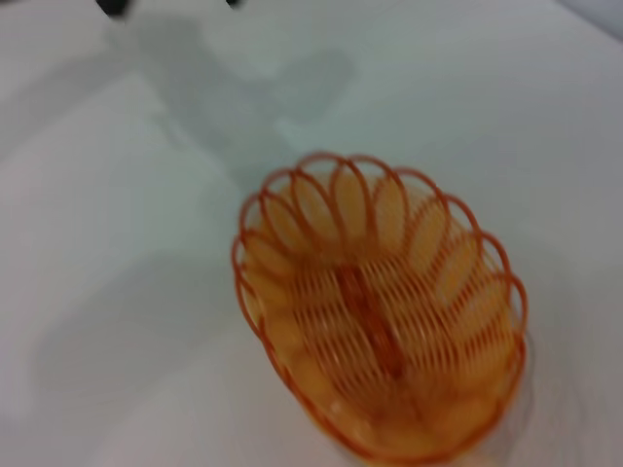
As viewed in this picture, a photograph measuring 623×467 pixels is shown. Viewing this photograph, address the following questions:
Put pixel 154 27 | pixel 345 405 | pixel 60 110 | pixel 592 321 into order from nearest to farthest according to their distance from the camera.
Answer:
pixel 345 405
pixel 592 321
pixel 60 110
pixel 154 27

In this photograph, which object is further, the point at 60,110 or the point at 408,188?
the point at 60,110

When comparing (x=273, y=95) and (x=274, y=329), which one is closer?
(x=274, y=329)

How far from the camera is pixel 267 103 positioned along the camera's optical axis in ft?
1.605

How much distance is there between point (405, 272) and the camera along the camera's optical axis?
345 millimetres

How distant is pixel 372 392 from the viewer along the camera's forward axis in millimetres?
299

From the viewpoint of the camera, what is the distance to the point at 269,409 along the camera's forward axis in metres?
0.318

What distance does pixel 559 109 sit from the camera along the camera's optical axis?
469mm

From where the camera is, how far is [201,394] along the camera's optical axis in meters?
0.325

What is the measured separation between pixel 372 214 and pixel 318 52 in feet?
0.765

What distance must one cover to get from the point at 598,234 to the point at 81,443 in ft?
1.094

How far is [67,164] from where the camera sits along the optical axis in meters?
0.450

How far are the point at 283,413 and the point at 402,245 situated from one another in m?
0.118

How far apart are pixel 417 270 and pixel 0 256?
0.273m

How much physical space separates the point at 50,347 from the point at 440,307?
22.6cm

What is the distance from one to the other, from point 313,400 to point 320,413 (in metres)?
0.020

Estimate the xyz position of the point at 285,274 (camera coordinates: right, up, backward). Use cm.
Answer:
(-1.9, -2.3, -34.2)

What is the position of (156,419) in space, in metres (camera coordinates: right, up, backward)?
(-0.086, -0.098, -0.317)

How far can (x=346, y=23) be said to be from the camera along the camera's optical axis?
1.840 feet

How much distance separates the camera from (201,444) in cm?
30.7

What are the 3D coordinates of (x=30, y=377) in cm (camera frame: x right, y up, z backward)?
(-16.2, -8.1, -33.6)

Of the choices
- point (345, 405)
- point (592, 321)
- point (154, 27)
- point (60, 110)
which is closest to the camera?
point (345, 405)

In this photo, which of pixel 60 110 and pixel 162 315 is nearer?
pixel 162 315
